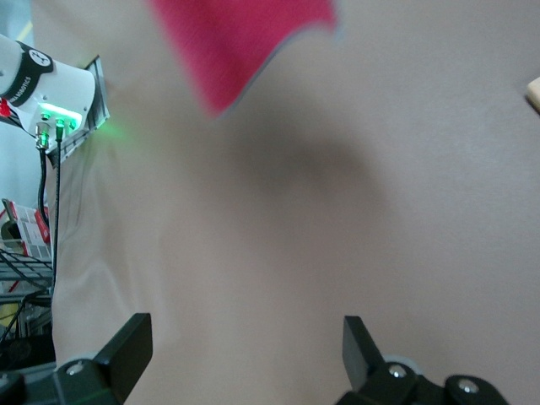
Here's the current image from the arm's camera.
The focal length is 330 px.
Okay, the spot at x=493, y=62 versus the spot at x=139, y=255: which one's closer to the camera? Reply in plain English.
The spot at x=493, y=62 is closer.

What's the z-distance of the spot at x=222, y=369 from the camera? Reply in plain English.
Approximately 447 millimeters.

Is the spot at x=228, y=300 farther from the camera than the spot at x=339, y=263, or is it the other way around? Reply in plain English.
It's the spot at x=228, y=300.

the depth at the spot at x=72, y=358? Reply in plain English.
That's 614 millimeters.

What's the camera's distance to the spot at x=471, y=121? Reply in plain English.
Estimated at 345 millimeters.

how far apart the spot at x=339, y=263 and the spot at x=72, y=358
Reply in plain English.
Close to 558 millimeters.

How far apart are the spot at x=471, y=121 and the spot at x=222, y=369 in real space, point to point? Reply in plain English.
About 435 millimeters apart.

